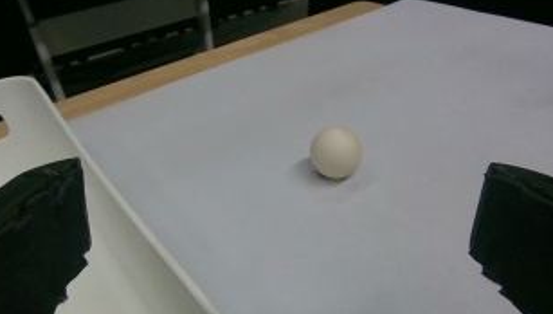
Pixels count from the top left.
[INFO] distance camera to the spot at pixel x=280, y=11: 109.3 inches
[INFO] the tray @ x=132, y=215 z-depth: 6.0 inches
[INFO] farther of the spot at pixel x=128, y=98 and the spot at pixel x=78, y=42: The spot at pixel x=78, y=42
[INFO] range to the spot at pixel x=155, y=161: 13.3 inches
